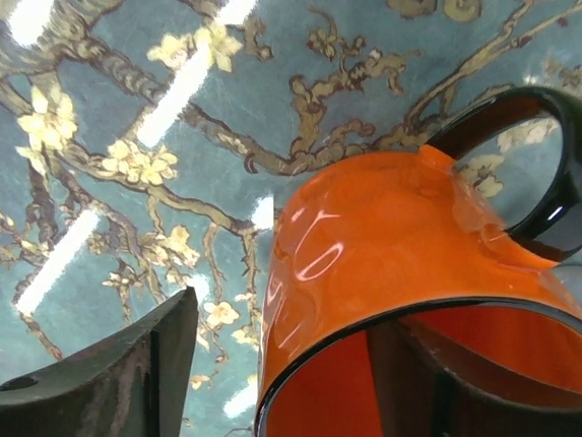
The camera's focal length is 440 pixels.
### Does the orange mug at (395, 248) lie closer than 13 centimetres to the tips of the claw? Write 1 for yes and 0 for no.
1

